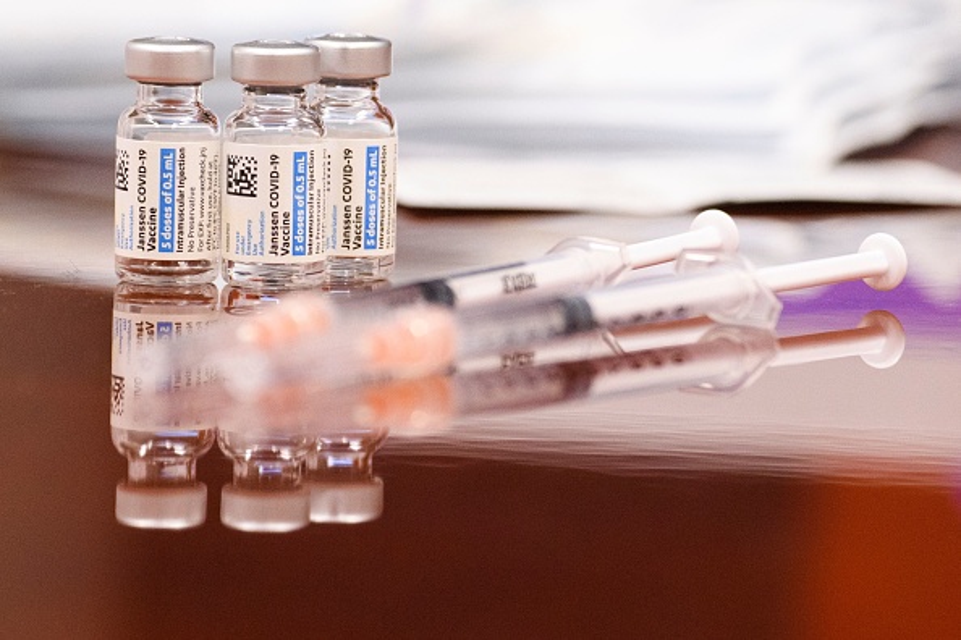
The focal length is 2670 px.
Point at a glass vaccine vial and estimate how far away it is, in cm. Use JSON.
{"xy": [274, 170], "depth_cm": 44.5}
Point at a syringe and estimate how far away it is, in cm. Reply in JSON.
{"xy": [512, 324], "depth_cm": 41.8}
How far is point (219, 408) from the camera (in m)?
0.39
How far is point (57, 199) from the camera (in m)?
0.55
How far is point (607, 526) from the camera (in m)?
0.35
